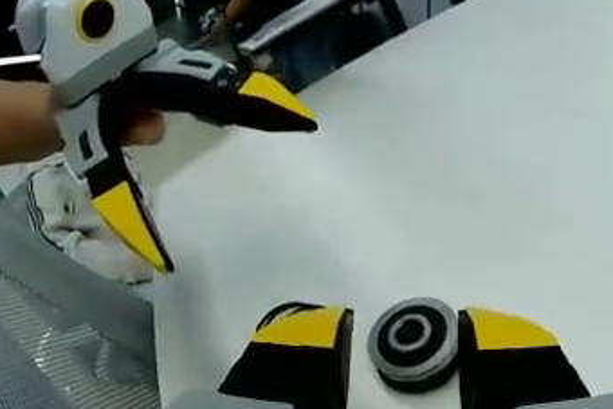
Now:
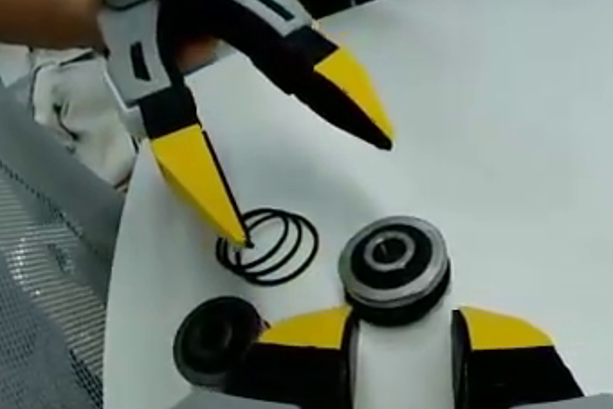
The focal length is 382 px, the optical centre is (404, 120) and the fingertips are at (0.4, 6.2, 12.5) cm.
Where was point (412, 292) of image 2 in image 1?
[432, 365]
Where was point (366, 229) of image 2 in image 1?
[387, 314]
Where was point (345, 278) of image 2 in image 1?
[373, 357]
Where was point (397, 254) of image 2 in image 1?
[417, 335]
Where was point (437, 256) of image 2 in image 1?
[451, 329]
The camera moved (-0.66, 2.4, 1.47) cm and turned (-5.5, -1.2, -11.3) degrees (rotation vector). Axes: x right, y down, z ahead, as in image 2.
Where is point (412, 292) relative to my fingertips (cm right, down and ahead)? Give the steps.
In image 1: (432, 365)
Lens distortion: too large to triangulate
Depth ≈ 12.3 cm
Right of the camera ≈ 0.3 cm
Down from the camera ≈ 6.0 cm
Offset = (right, down, depth) - fingertips = (0.3, 6.0, 12.3) - (0.4, 6.2, 12.5) = (-0.1, -0.2, -0.2) cm
Is that point where the fingertips would close? yes
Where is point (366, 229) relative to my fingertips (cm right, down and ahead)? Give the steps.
In image 1: (387, 314)
Lens distortion: too large to triangulate
Depth ≈ 15.1 cm
Right of the camera ≈ -1.5 cm
Down from the camera ≈ 4.5 cm
Offset = (right, down, depth) - fingertips = (-1.5, 4.5, 15.1) - (0.4, 6.2, 12.5) = (-1.9, -1.7, 2.6) cm
Is that point where the fingertips would close? no
